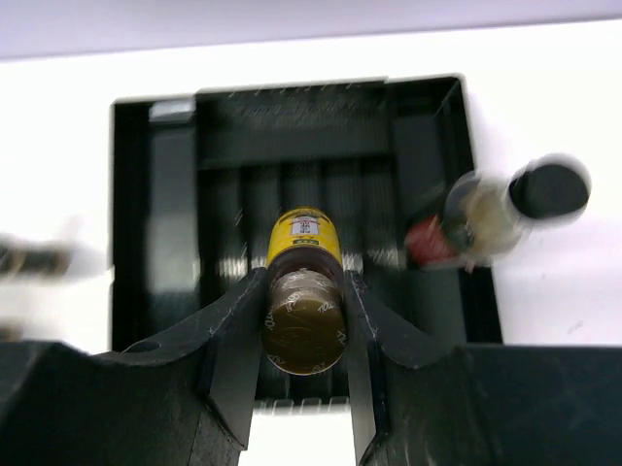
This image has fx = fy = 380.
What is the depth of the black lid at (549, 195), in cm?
18.6
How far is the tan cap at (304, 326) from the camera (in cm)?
13.2
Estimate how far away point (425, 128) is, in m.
0.452
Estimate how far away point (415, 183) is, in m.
0.442
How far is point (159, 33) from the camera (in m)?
0.439
